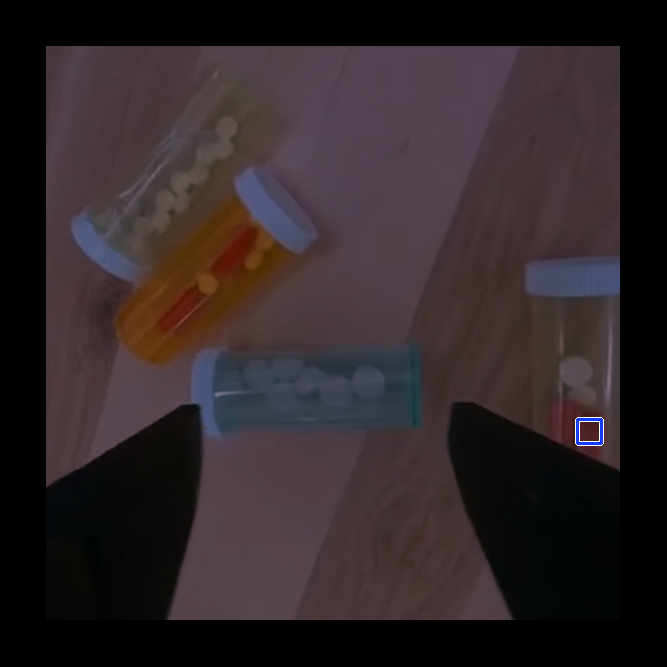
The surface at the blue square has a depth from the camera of 14.5 cm.
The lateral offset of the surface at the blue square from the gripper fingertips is 7.3 cm to the right.
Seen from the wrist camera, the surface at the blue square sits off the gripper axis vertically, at 1.9 cm down.
